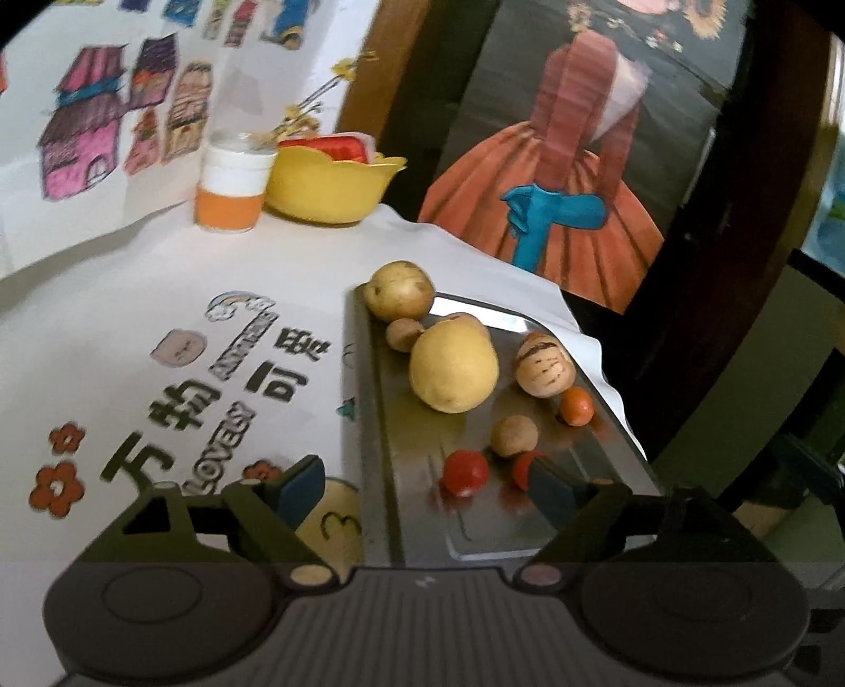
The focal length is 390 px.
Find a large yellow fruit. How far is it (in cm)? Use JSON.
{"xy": [453, 370], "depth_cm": 23.0}
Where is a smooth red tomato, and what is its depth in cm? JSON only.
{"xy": [465, 468], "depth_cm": 19.4}
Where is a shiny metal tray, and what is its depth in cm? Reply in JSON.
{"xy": [412, 523], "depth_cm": 17.8}
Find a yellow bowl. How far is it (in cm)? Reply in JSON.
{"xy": [312, 187], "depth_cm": 41.4}
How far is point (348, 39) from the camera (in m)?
0.463
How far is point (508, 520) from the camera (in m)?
0.196
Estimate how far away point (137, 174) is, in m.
0.232
